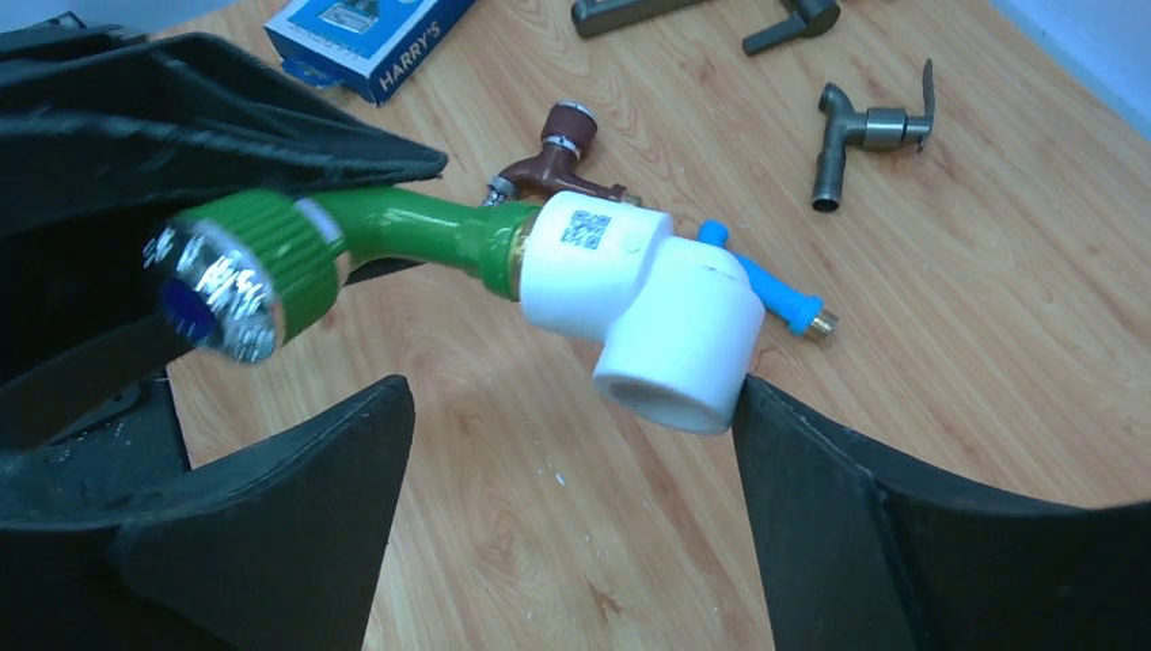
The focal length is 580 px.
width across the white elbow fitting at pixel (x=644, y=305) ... 58 millimetres
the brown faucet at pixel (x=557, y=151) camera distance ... 420 millimetres
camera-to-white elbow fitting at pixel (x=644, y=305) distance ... 135 millimetres
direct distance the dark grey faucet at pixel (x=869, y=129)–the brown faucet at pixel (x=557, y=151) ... 224 millimetres
